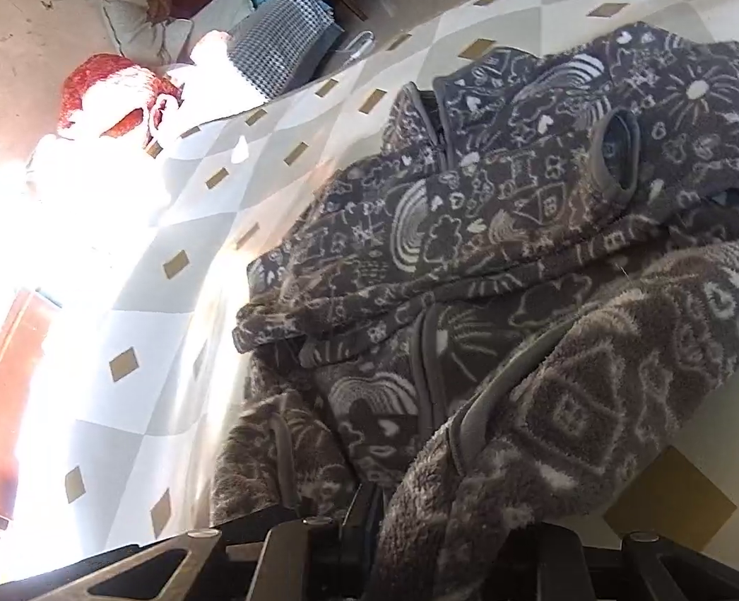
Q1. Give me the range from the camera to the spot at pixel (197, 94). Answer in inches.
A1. approximately 55.6 inches

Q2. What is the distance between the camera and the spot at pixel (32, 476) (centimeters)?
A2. approximately 65.2 centimeters

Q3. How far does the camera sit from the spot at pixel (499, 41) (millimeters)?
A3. approximately 578 millimeters

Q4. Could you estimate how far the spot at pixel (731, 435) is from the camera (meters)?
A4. approximately 0.167 meters

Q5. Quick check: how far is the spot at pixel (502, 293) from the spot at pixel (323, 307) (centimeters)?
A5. approximately 12.8 centimeters

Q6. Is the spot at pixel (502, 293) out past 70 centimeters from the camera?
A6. no

